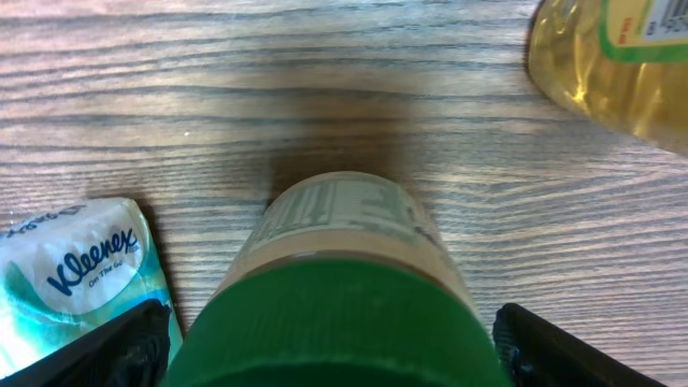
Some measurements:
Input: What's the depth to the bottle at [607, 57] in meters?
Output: 0.075 m.
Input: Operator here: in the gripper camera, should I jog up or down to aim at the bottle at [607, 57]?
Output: Up.
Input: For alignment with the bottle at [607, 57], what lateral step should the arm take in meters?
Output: Right 0.058 m.
